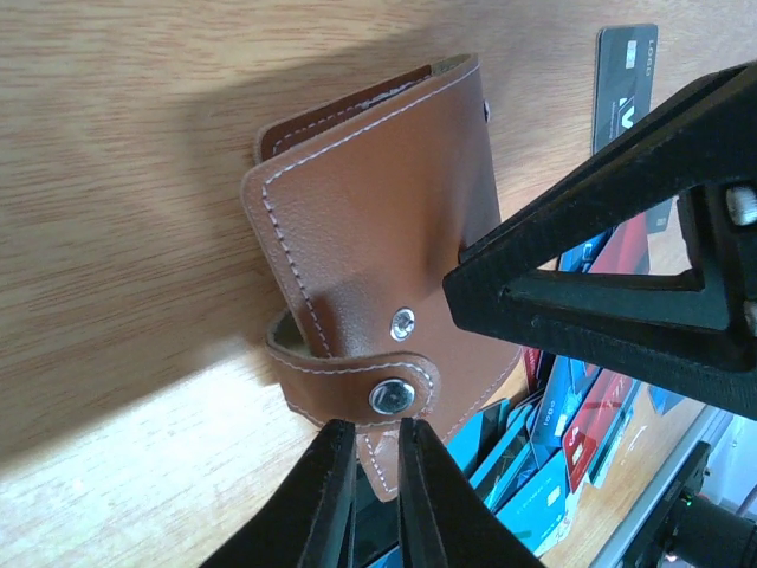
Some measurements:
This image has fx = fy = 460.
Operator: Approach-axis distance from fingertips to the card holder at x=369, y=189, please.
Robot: Around 3.0 cm
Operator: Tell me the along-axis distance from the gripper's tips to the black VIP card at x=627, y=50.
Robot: Around 14.9 cm
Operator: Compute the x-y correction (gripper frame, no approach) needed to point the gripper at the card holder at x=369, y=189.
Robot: 0.2 cm left; 4.5 cm up
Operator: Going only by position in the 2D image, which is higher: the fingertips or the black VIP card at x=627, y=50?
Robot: The black VIP card at x=627, y=50
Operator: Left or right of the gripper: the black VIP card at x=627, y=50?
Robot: Right
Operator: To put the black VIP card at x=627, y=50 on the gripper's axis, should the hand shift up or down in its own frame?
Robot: Up
